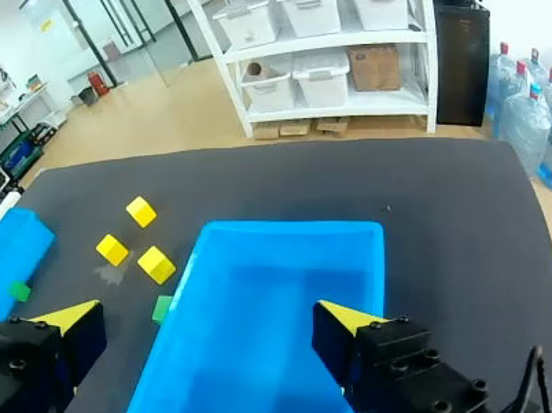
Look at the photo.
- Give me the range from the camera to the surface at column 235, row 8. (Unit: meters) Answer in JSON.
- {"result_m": 1.25}
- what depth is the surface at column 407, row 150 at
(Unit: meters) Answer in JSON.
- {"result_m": 0.39}
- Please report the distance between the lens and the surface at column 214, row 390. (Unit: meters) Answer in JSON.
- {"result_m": 0.23}
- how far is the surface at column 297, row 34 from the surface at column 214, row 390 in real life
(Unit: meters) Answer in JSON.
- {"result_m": 1.42}
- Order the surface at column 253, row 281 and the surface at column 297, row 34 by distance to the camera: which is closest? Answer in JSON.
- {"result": "surface at column 253, row 281"}
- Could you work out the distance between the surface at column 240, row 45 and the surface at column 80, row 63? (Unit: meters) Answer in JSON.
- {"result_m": 3.27}
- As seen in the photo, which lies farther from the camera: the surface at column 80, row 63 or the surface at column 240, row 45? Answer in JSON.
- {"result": "surface at column 80, row 63"}
